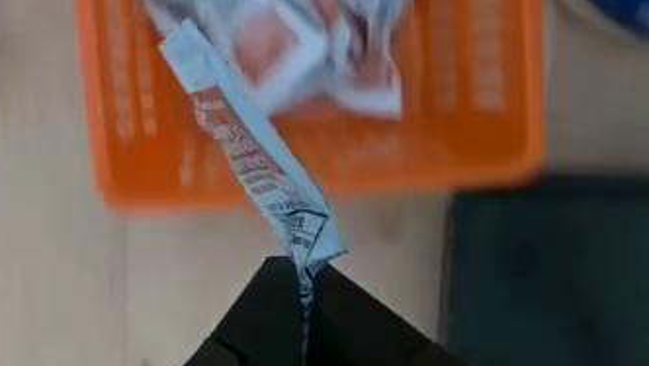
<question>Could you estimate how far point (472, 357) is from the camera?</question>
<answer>23.0 cm</answer>
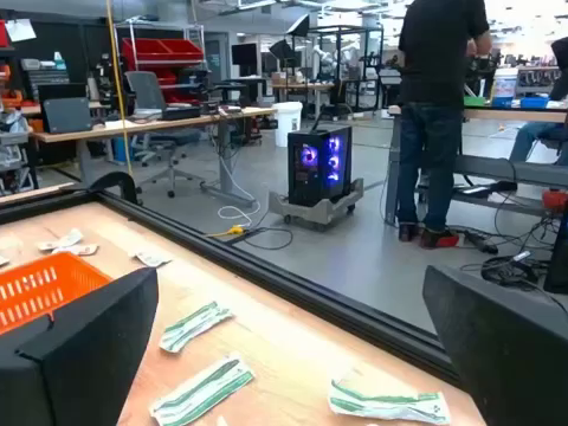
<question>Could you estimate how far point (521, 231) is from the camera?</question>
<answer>222.8 cm</answer>
